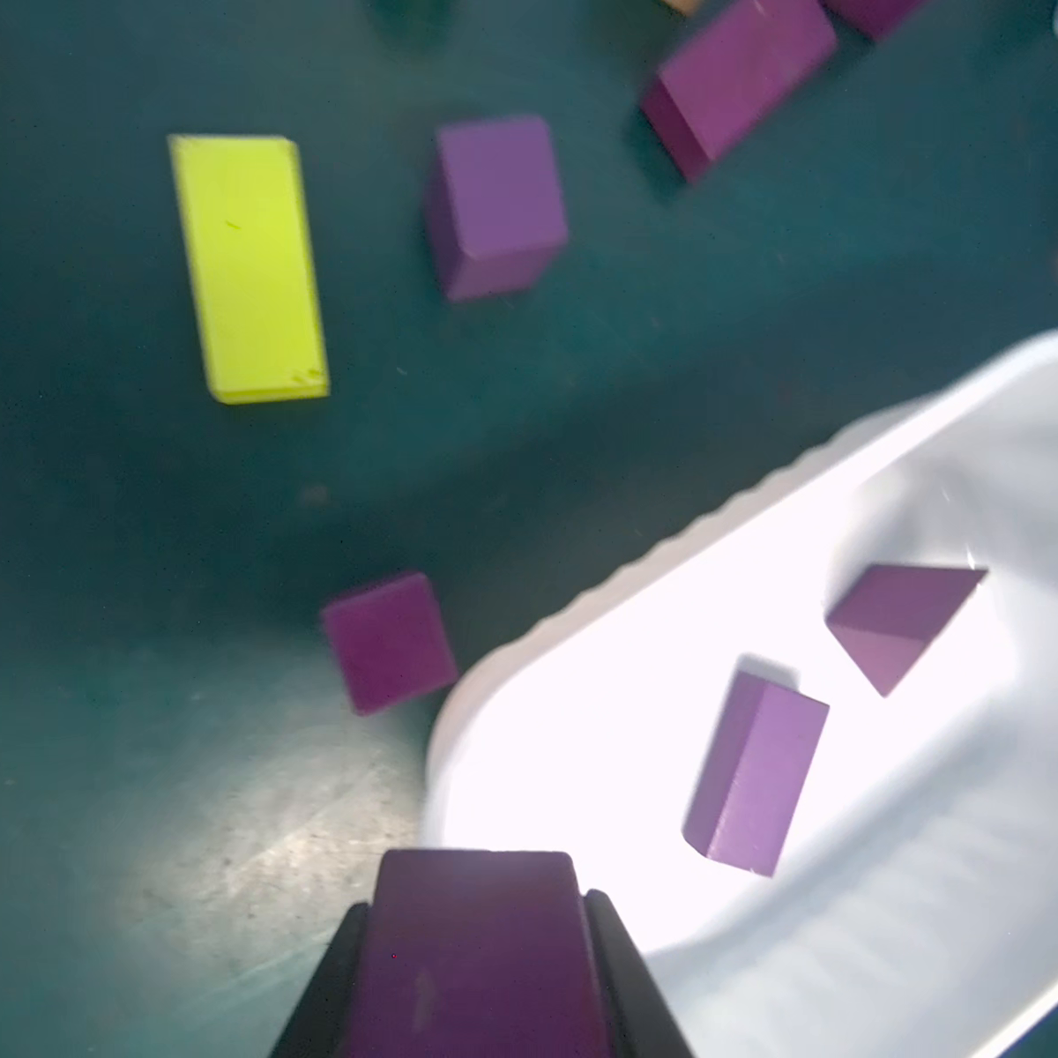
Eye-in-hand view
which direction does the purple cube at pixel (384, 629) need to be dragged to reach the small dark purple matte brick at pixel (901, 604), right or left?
right

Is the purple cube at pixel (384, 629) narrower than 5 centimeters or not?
yes

